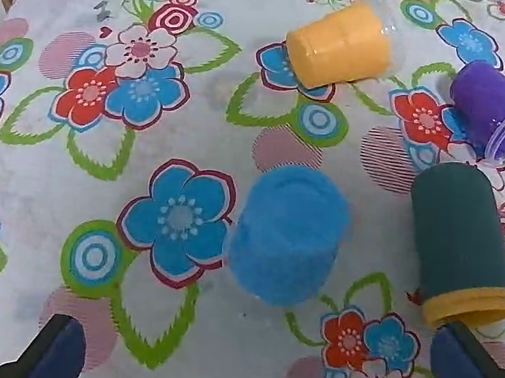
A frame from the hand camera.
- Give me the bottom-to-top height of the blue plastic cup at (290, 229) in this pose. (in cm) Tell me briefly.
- Its top is 8.0 centimetres up.
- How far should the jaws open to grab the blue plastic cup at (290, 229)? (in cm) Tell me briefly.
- 5.3 centimetres or so.
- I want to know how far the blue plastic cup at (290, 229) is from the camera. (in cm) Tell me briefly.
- The depth is 21.1 centimetres.
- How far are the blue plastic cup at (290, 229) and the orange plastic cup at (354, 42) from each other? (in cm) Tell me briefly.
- I get 18.7 centimetres.
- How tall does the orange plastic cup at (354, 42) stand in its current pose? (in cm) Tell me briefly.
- I'd say 6.5 centimetres.
